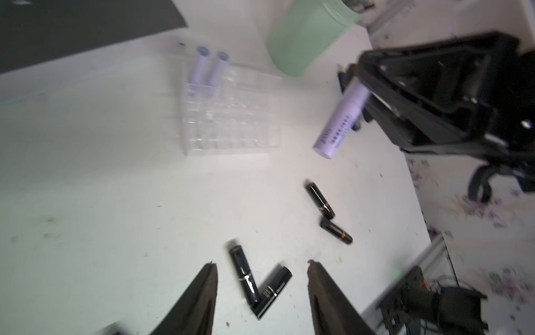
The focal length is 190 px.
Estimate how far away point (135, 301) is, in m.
0.216
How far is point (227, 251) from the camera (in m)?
0.278
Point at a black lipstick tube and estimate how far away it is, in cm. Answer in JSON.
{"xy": [246, 278], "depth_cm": 26.5}
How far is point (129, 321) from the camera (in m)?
0.210
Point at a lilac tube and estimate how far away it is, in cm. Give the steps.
Position in the image: (348, 110)
Opposite edges: (333, 113), (352, 124)
Apparent size = √((352 - 333)² + (124 - 113)²) = 22 px
Physical size ≈ 1.6 cm
Distance = focal length · physical size / apparent size = 190 · 1.6 / 22 = 13.8 cm
